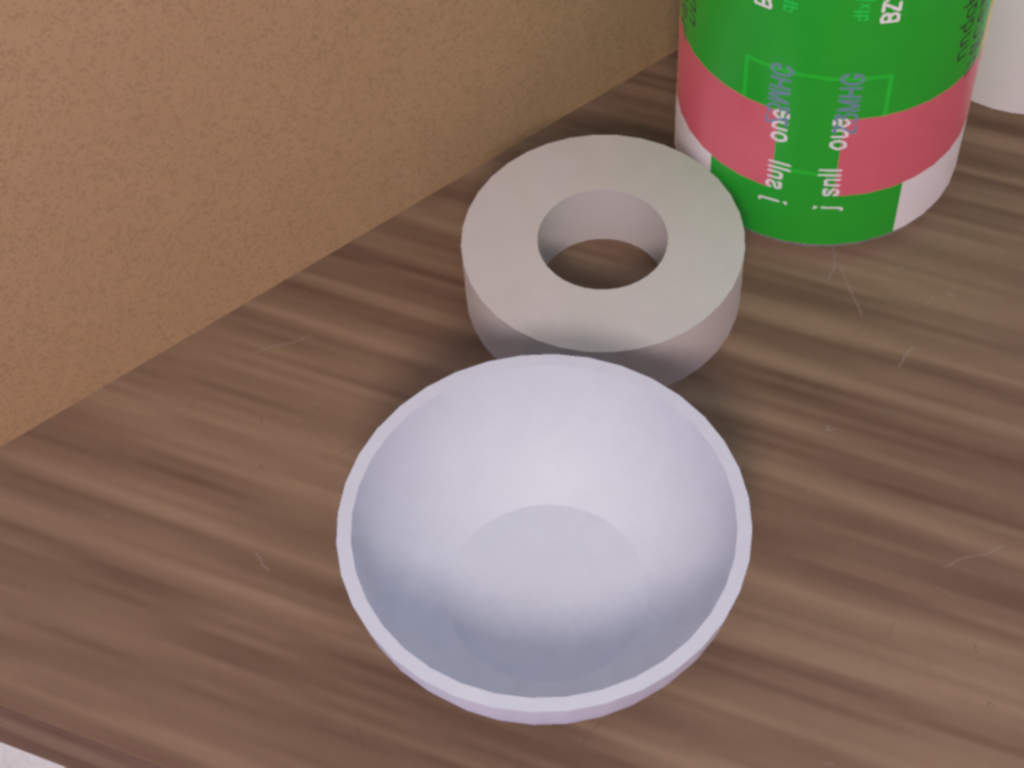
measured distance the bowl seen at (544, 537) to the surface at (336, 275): 97 millimeters.
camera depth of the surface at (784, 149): 422 millimeters.
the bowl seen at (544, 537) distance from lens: 402 millimeters.
